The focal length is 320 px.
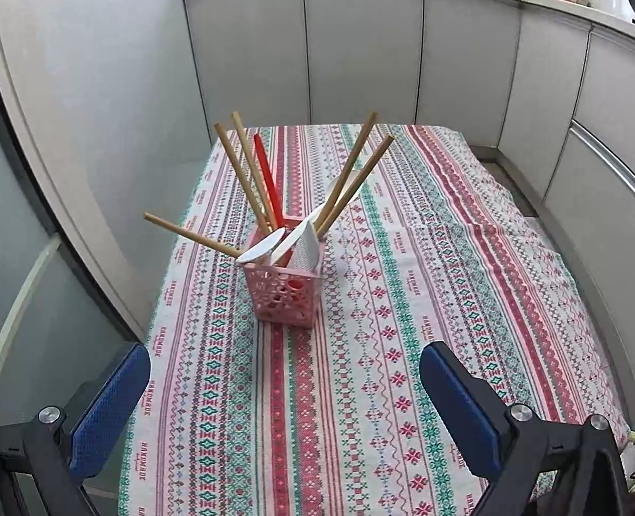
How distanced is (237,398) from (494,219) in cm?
48.6

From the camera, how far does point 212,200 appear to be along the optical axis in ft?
1.765

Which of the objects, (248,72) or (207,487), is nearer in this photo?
(207,487)

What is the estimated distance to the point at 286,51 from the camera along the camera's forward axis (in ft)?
3.100

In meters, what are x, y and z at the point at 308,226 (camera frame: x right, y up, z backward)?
(-0.008, 0.028, -0.287)

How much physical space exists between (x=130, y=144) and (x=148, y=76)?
21.0 centimetres

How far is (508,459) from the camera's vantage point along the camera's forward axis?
54 mm

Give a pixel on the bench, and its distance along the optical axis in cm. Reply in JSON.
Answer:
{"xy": [429, 319], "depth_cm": 37.3}

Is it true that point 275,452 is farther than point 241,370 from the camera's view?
No

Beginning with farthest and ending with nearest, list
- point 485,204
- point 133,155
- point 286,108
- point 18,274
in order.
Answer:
point 286,108
point 133,155
point 485,204
point 18,274

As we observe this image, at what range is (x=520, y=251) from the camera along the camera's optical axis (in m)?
0.449

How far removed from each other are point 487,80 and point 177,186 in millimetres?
1200

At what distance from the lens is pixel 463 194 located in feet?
1.802

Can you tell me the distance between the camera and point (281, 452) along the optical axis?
10.45 inches

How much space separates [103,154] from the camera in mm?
521

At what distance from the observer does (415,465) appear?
0.254 m

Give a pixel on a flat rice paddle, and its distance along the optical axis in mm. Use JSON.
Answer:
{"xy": [310, 248], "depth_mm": 292}

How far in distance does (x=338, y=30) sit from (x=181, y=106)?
585 millimetres

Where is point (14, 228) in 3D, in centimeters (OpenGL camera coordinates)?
(-31.1, 3.0, -22.3)
